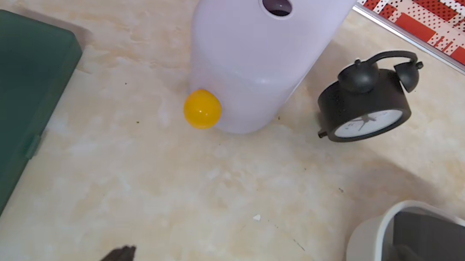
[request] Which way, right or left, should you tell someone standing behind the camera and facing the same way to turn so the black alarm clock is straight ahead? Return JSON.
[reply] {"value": "right"}
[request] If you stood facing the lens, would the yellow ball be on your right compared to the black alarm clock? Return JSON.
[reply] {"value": "yes"}
